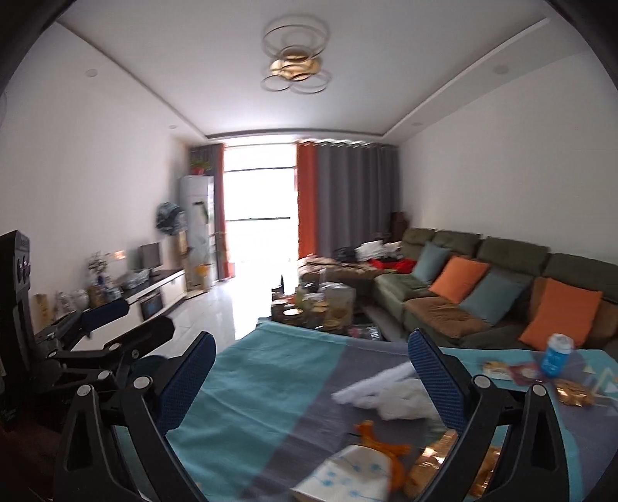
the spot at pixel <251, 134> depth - 318 cm
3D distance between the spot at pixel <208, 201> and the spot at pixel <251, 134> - 124 cm
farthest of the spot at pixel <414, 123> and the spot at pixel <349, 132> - the spot at pixel <349, 132>
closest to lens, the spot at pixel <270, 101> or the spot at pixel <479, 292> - the spot at pixel <479, 292>
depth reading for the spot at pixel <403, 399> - 26 cm
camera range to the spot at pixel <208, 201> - 333 cm
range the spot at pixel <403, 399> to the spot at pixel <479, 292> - 156 cm
